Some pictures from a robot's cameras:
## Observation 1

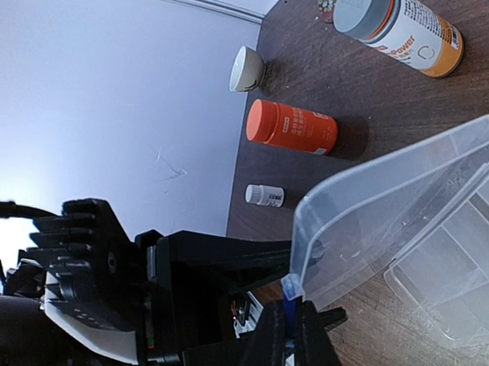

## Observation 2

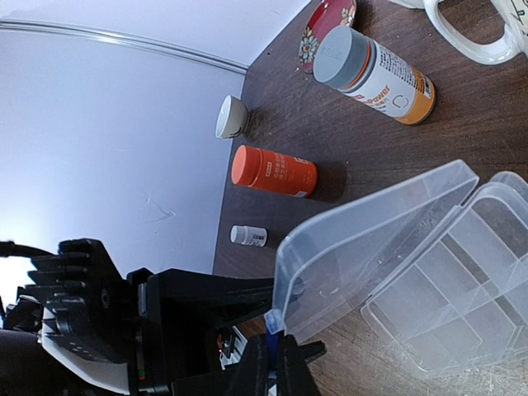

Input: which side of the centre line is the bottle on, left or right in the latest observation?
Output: right
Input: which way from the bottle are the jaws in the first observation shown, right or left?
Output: left
